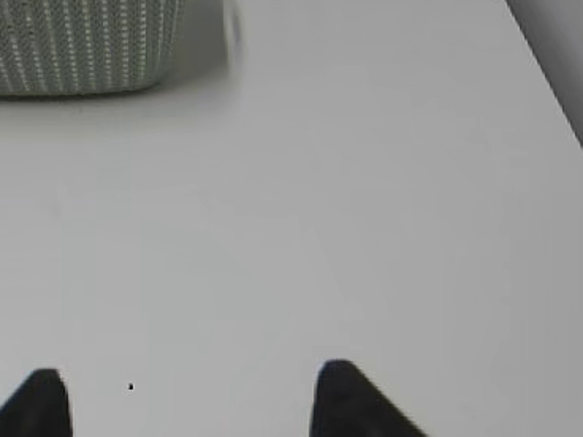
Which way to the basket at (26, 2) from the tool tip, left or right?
left
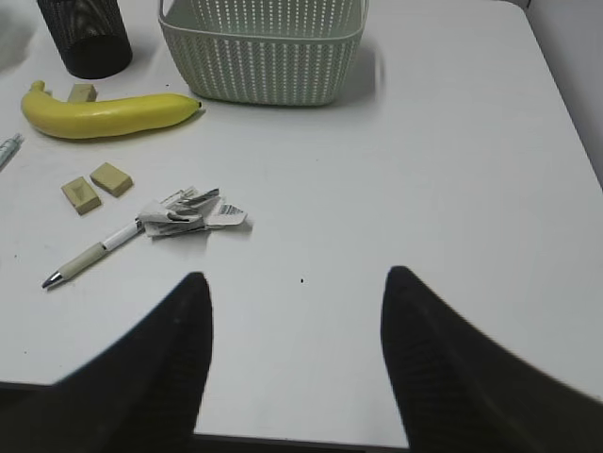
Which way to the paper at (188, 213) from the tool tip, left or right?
left
